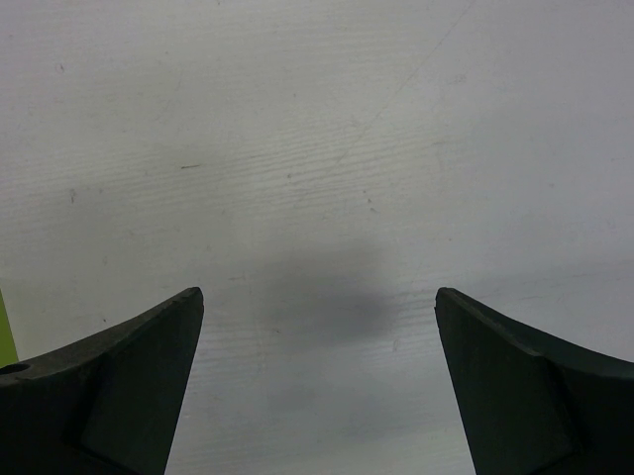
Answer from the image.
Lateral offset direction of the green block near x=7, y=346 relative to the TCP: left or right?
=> left
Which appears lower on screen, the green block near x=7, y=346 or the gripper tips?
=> the green block near x=7, y=346
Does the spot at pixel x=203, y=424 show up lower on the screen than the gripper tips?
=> yes
